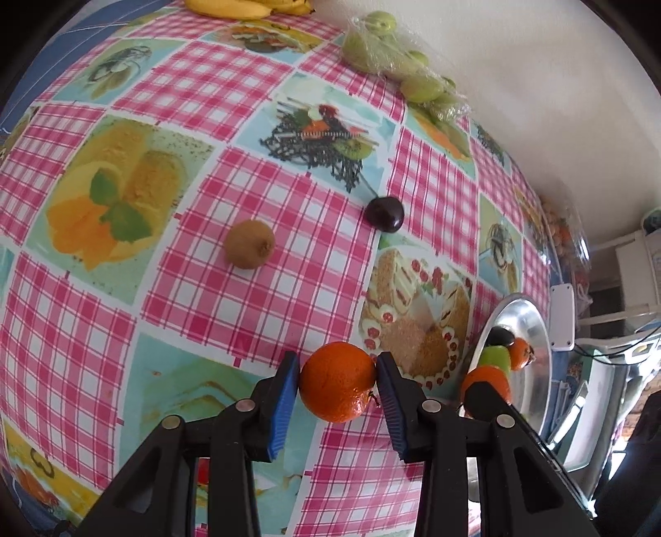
> closer to camera: the orange tangerine located at column 337, row 388 or the dark plum located at column 384, row 214?
orange tangerine
> Could you tell me how far apart the orange tangerine located at column 337, row 388 and point column 318, row 338 really are? (Unit: cm)
4.7
> Next: point column 455, row 159 or point column 279, row 161, which is closer to the camera?
point column 279, row 161
> What's the length of the vector from the brown kiwi-like fruit located at column 249, row 244 to the dark plum located at column 384, row 214? (Unit: cm)
9.2
> Point column 407, row 82 vs the brown kiwi-like fruit located at column 249, row 244: is the first one nearer the camera? True or false?
false
> What's the range from the camera to point column 318, row 338? (Unit: cm)
14.5
> what depth is point column 474, row 410 at
(Unit: cm)
10.6
